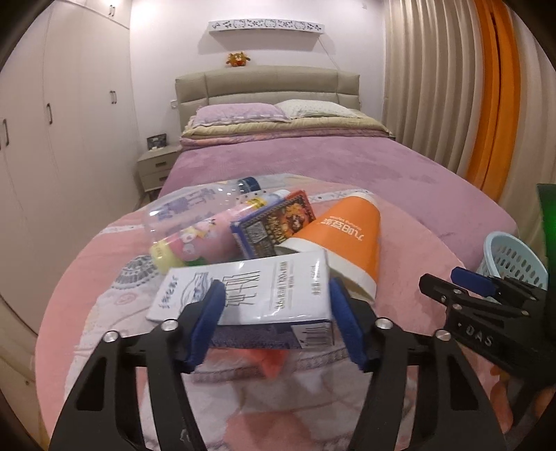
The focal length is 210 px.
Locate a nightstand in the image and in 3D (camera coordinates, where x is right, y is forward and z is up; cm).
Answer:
(153, 170), at (-116.9, 171.0, 54.7)

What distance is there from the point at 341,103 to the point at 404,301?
228.2 centimetres

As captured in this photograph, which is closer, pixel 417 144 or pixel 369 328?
pixel 369 328

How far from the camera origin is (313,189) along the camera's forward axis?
36.4 cm

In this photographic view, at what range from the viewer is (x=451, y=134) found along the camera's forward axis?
1.310 m

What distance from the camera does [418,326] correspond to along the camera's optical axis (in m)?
0.163

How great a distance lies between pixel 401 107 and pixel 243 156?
77.40 inches

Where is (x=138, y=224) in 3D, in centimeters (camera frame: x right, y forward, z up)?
(-22.9, 29.9, 0.7)

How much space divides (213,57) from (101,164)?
142.6 cm

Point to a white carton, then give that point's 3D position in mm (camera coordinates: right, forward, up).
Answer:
(264, 291), at (-8, 123, -37)

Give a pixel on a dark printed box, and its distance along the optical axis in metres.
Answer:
[275, 222], 0.222 metres

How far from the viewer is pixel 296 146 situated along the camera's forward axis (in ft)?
4.105

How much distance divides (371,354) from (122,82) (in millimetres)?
2323

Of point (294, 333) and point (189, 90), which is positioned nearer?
point (294, 333)

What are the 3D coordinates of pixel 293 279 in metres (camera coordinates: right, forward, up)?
(0.009, 0.124, -0.030)

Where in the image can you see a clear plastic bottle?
(188, 208)

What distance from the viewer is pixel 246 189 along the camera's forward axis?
29.0 centimetres

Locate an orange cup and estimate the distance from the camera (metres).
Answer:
[344,236], 0.200 metres

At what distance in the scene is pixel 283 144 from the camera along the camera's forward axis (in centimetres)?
128.5

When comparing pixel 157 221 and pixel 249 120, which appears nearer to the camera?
pixel 157 221

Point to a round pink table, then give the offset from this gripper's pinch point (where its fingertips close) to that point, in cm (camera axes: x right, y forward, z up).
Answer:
(410,243), offset (18.2, 12.3, 1.5)

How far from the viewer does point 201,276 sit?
0.483 ft

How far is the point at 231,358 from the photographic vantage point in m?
0.158
